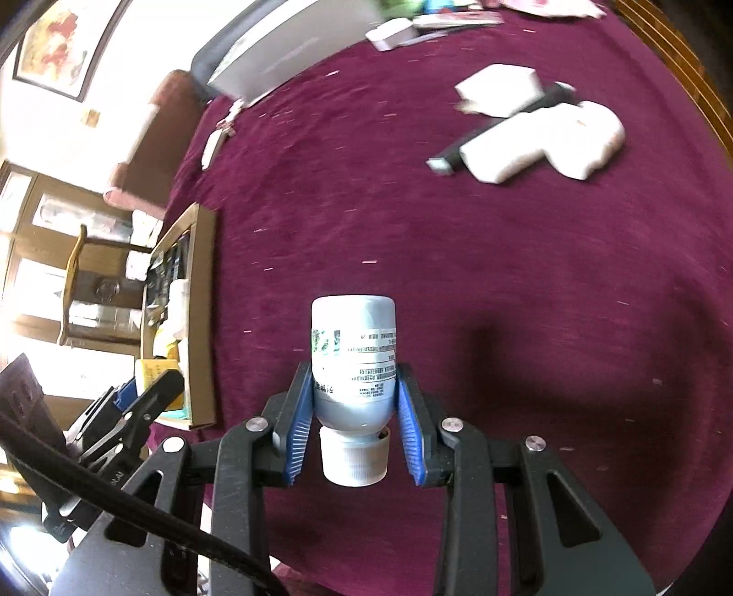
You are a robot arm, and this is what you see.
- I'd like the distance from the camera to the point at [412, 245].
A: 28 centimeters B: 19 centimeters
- B
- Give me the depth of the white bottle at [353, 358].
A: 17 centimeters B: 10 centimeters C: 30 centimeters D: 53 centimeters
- B
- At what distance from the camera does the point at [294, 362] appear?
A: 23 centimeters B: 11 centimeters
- A
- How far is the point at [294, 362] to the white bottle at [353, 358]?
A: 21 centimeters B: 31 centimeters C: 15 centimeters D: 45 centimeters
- C
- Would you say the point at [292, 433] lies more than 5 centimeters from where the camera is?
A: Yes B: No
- A
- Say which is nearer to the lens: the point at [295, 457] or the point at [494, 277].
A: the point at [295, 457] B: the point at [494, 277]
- A
